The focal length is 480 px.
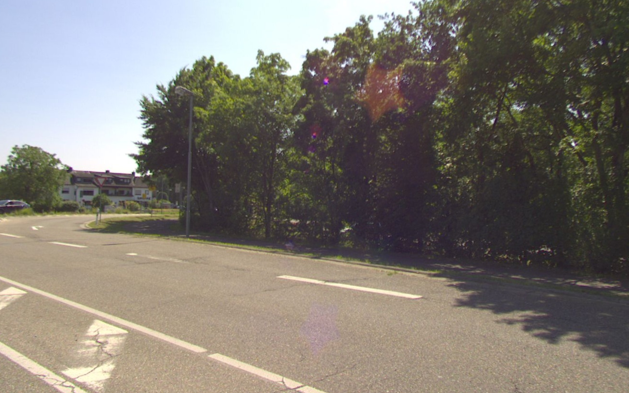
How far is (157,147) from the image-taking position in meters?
34.4

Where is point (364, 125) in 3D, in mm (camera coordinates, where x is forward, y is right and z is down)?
(16803, 1759, -2409)

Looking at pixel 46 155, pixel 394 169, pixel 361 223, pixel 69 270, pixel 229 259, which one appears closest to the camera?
pixel 69 270

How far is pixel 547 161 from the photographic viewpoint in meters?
16.1

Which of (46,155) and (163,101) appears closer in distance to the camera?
(163,101)

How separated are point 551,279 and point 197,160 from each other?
2507 cm

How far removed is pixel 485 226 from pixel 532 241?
1.45m

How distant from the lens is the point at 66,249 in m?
14.4

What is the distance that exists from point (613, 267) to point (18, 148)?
84297 mm

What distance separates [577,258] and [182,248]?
10967 millimetres

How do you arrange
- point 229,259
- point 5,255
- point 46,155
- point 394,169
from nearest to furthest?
1. point 229,259
2. point 5,255
3. point 394,169
4. point 46,155

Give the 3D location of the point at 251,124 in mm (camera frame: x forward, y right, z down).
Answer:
(24101, -3210, -3593)

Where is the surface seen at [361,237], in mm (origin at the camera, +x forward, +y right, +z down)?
(18847, 1831, 1560)

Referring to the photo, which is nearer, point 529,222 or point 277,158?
point 529,222

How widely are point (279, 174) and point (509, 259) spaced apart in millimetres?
12931

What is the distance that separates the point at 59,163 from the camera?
251 ft

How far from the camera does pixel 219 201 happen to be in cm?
2928

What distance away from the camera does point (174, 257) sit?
12116mm

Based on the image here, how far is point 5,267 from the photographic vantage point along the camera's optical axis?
10405 mm

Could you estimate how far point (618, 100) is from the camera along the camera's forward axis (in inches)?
485

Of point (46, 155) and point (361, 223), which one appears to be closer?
point (361, 223)

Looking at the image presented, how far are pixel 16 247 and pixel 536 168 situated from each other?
1615 centimetres

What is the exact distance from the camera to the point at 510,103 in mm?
13690
